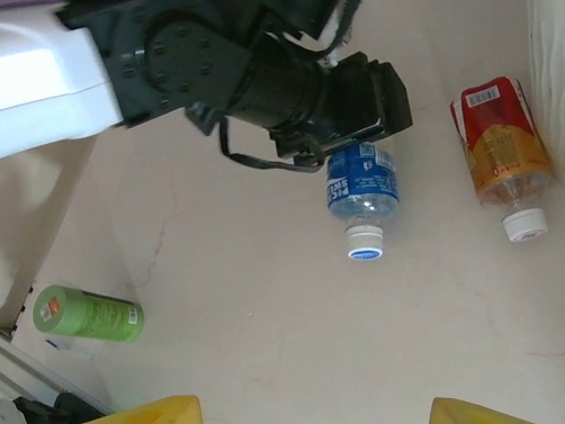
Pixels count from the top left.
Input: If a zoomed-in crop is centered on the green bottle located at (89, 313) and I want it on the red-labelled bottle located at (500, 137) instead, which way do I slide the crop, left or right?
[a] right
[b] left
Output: [a]
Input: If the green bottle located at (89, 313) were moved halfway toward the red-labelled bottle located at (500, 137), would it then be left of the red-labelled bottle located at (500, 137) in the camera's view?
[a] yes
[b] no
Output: [a]
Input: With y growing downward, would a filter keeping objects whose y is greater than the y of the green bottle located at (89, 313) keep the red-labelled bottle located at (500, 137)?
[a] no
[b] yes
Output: [a]
